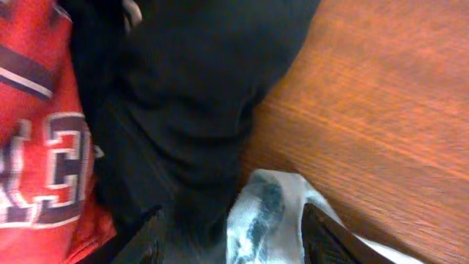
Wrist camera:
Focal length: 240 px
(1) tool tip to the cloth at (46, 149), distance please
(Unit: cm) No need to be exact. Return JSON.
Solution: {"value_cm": 8}
